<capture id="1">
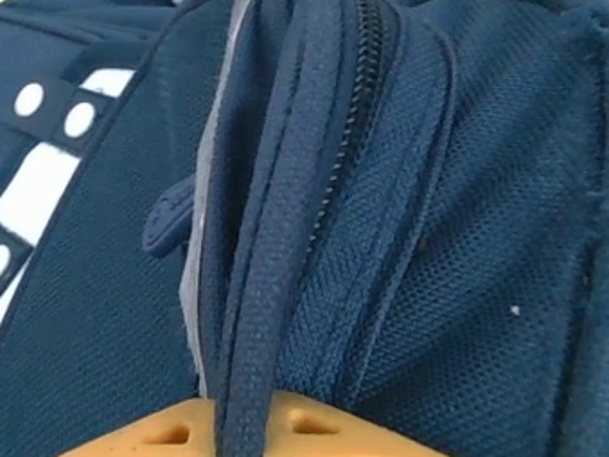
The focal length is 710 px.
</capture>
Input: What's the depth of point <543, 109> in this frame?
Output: Estimated at 11.2 centimeters.
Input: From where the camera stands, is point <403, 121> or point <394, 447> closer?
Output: Should be point <394, 447>.
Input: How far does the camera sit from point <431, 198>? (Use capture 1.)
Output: 10.4 centimeters, roughly.
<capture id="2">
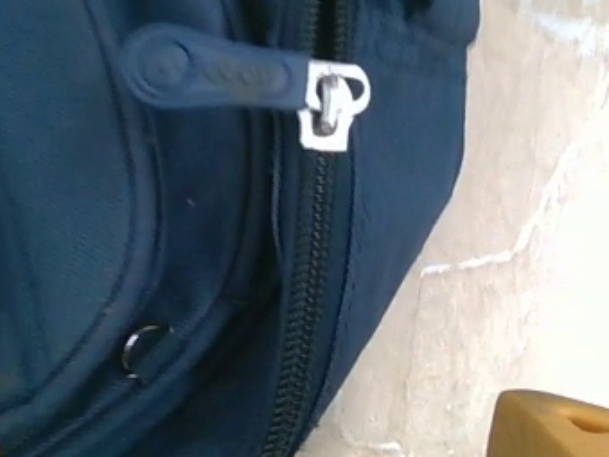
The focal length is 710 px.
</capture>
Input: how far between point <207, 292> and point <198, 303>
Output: 0.3 centimeters
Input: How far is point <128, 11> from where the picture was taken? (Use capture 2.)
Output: It's about 13.9 centimeters away.
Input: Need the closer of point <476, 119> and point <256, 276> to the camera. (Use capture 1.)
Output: Closer: point <256, 276>
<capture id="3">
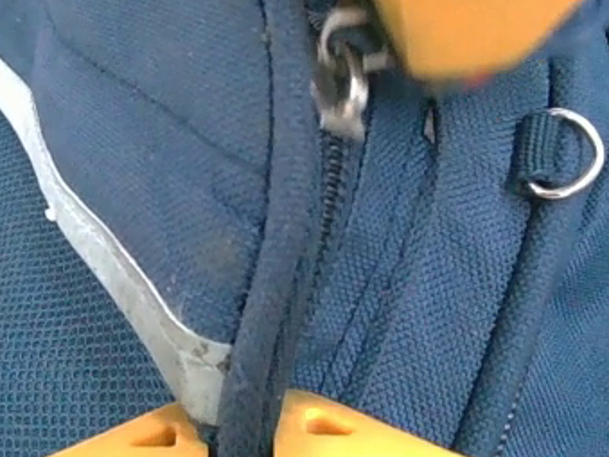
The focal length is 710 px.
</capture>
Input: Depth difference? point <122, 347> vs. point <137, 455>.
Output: 4.5 centimeters more distance.
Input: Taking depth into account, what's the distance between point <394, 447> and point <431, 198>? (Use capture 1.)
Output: roughly 3.9 centimeters
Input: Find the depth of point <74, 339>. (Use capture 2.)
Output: About 13.0 centimeters from the camera.
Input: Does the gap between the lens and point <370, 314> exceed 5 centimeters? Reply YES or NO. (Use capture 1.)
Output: YES
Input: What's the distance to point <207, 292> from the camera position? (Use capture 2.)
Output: 14.2 centimeters or so.
